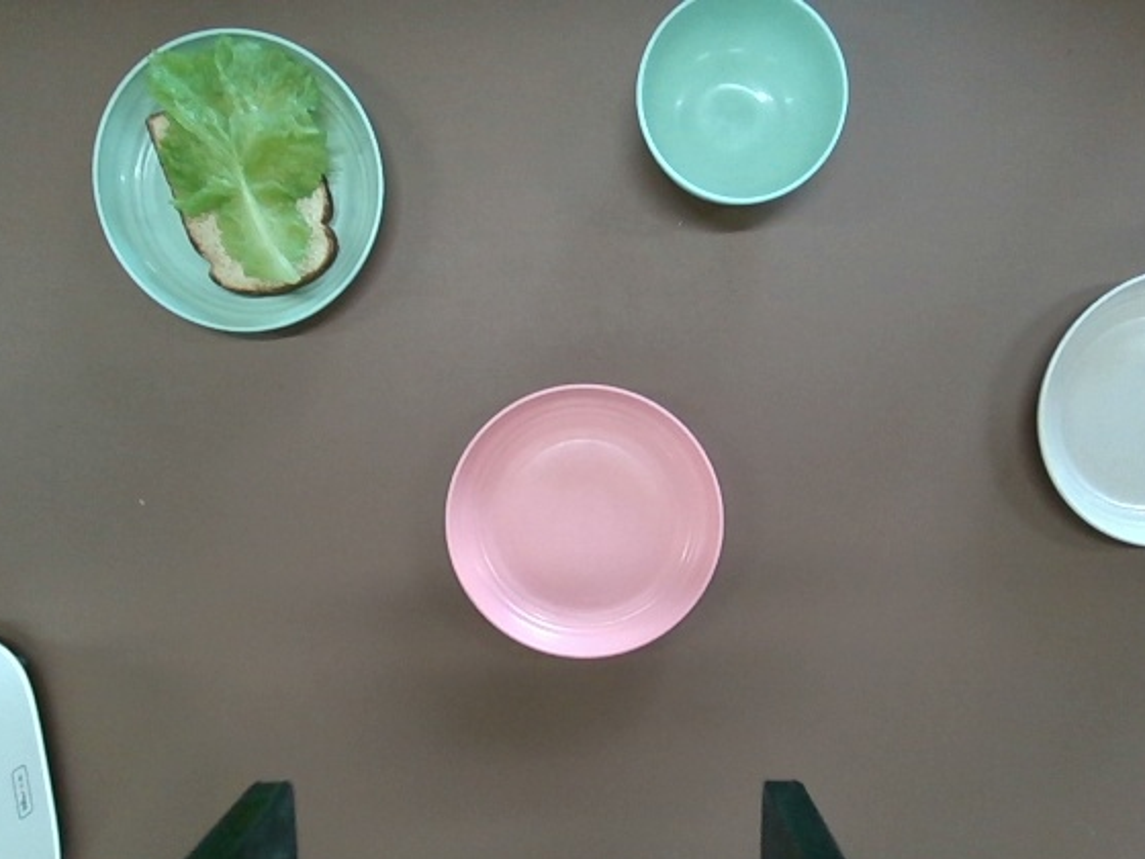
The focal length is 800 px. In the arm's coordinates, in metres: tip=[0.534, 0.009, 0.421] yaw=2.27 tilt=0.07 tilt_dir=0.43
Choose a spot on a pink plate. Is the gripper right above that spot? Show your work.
Pink plate: pixel (585, 512)
Spot straight below the gripper: (577, 494)
Error right in the picture ≈ 0.005 m
Error up in the picture ≈ -0.014 m
Picture right, in the arm's axes = (cos(yaw), sin(yaw)) = (cos(2.27), sin(2.27)) = (-0.644, 0.765)
Picture up, in the arm's axes = (-sin(yaw), cos(yaw)) = (-0.765, -0.644)
Move = error right · picture right + error up · picture up = 0.005 · (-0.644, 0.765) + (-0.014) · (-0.765, -0.644) = (0.007, 0.013) m
Goal = tip + move = (0.534, 0.009) + (0.007, 0.013) = (0.541, 0.022) m
Distance to move = √(0.007² + 0.013²) = 0.015 m
Lined up (within 0.02 m)? 0.015 < 0.02, so yes
